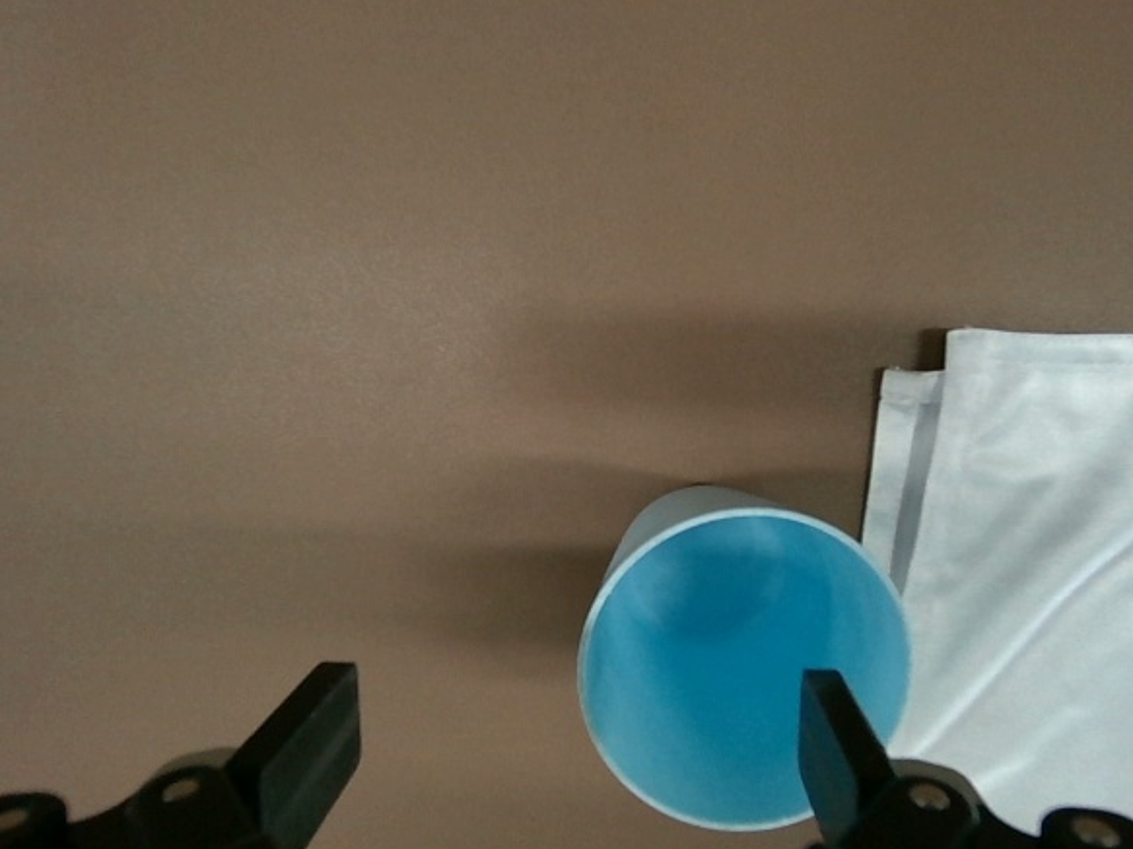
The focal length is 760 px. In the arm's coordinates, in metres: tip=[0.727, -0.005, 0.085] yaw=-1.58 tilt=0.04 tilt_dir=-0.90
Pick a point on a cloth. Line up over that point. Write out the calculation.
Cloth: pixel (1091, 525)
Spot straight below the gripper: (582, 673)
Gap right in the image ≈ 0.169 m
Gap up in the image ≈ 0.018 m
Image right, in the arm's axes = (cos(yaw), sin(yaw)) = (cos(-1.58), sin(-1.58)) = (-0.009, -1.000)
Image up, in the arm's axes = (-sin(yaw), cos(yaw)) = (1.000, -0.009)
Move = gap right × image right + gap up × image up = 0.169 × (-0.009, -1.000) + 0.018 × (1.000, -0.009) = (0.016, -0.169) m
Target = tip + move = (0.727, -0.005) + (0.016, -0.169) = (0.743, -0.174) m
Distance to move = √(0.016² + (-0.169)²) = 0.170 m
Lined up before the move (within 0.02 m)? 0.170 ≥ 0.02, so no
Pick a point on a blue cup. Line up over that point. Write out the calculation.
Blue cup: pixel (751, 653)
Spot straight below the gripper: (582, 673)
Gap right in the image ≈ 0.051 m
Gap up in the image ≈ -0.020 m, ignoring height (the point only appears above the landing spot because of the viewpoint)
Image right, in the arm's axes = (cos(yaw), sin(yaw)) = (cos(-1.58), sin(-1.58)) = (-0.009, -1.000)
Image up, in the arm's axes = (-sin(yaw), cos(yaw)) = (1.000, -0.009)
Move = gap right × image right + gap up × image up = 0.051 × (-0.009, -1.000) + (-0.020) × (1.000, -0.009) = (-0.020, -0.051) m
Target = tip + move = (0.727, -0.005) + (-0.020, -0.051) = (0.707, -0.056) m
Distance to move = √((-0.020)² + (-0.051)²) = 0.055 m
Lined up before the move (within 0.02 m)? 0.055 ≥ 0.02, so no
